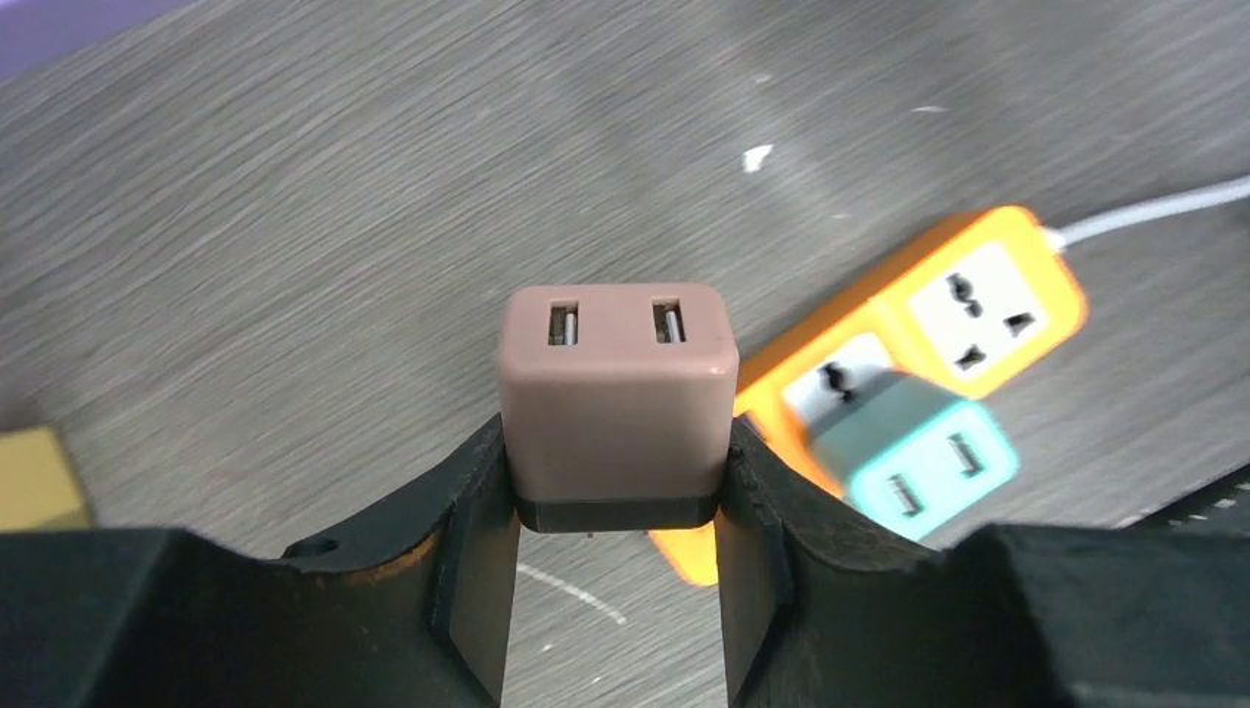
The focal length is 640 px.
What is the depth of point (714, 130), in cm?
22.4
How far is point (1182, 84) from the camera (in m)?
0.23
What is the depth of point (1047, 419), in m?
0.24
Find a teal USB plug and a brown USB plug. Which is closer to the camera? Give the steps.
Teal USB plug: pixel (917, 453), depth ≈ 15.9 cm
Brown USB plug: pixel (618, 353), depth ≈ 10.2 cm
Comparison: 10.2 < 15.9
Closer: brown USB plug
